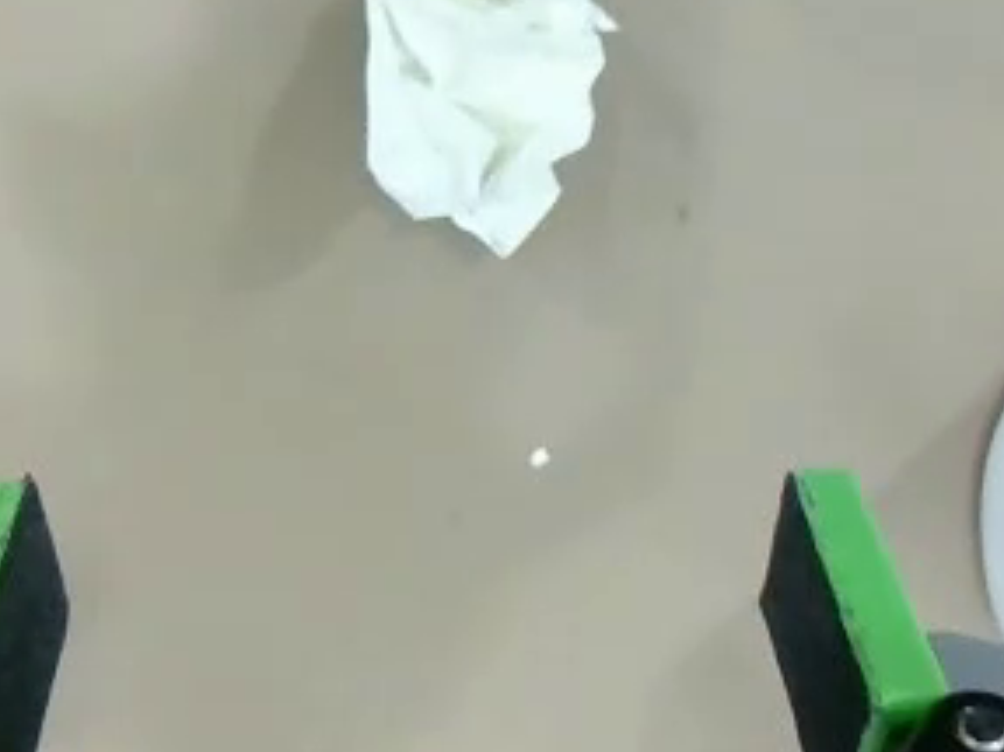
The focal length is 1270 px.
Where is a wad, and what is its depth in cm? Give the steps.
Location: (484, 85)
Opposite edges: (366, 69), (591, 121)
Size in pixels = √((591 − 366)² + (121 − 69)²) = 231 px
Physical size ≈ 5.2 cm
Depth = focal length × physical size ÷ size in pixels = 1270 × 5.2 ÷ 231 = 28.6 cm
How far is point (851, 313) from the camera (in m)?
0.321
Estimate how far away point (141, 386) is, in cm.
30.0
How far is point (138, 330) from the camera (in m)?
0.296
